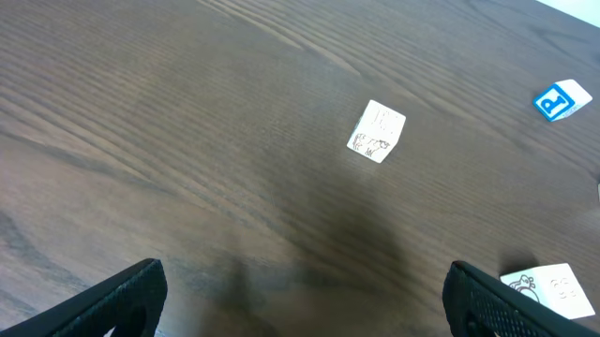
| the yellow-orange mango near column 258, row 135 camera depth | yellow-orange mango not visible |
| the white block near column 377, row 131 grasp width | 3.1 cm |
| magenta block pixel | not in the image |
